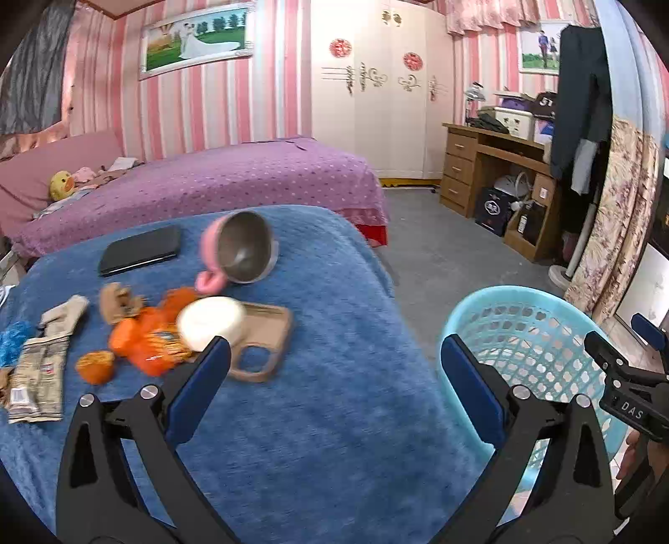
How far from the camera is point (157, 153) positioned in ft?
7.228

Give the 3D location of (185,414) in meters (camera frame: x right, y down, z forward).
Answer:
(-0.048, 0.048, 0.063)

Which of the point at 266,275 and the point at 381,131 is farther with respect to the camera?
the point at 381,131

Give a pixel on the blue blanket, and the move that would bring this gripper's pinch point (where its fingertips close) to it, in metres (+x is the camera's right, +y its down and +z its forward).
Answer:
[293,419], offset (-0.026, 0.065, 0.015)

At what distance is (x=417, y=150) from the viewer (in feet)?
7.883

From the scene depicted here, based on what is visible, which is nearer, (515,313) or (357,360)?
(357,360)

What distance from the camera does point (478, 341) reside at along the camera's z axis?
0.288 meters

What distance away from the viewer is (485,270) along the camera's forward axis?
121.6 centimetres

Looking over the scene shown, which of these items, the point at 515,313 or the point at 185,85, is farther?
the point at 185,85

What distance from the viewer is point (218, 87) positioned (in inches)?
81.13

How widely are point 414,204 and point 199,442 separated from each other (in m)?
2.209

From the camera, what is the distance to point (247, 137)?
2457 millimetres

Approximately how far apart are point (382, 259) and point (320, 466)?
1228mm

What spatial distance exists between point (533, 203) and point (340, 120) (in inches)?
68.23

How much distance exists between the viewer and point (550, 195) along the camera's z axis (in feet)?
3.492

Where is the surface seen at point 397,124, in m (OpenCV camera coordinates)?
(0.620, -1.394, 2.219)

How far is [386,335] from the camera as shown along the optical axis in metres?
0.213

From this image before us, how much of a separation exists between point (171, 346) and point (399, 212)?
1.899 metres
